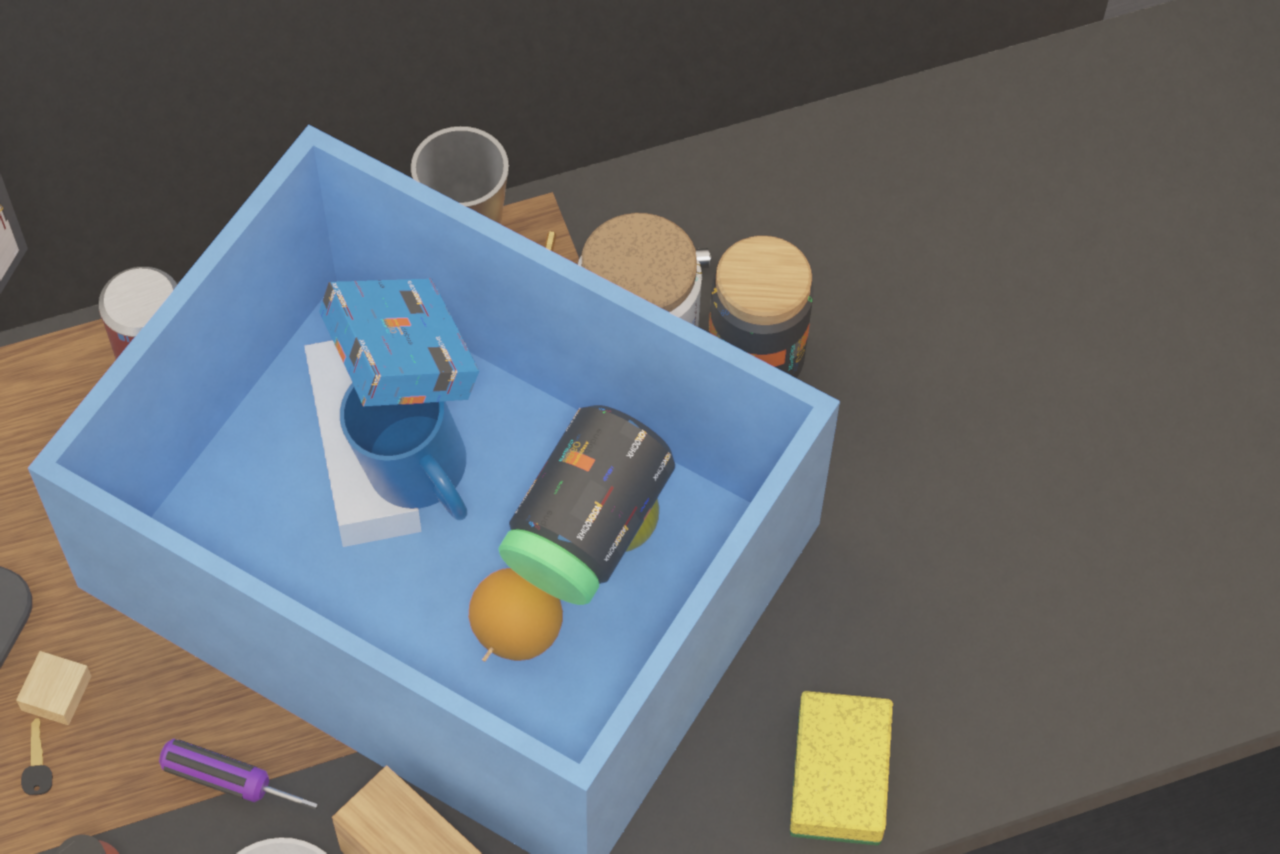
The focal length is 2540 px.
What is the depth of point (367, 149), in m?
2.246
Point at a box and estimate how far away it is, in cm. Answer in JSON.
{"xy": [398, 341], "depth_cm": 160.0}
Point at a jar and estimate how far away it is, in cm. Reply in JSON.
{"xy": [764, 301], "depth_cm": 168.7}
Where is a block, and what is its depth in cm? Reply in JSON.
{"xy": [54, 688], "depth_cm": 164.6}
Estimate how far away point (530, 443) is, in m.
1.754
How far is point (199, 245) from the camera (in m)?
2.283
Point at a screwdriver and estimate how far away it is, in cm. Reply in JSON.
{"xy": [220, 772], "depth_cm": 161.4}
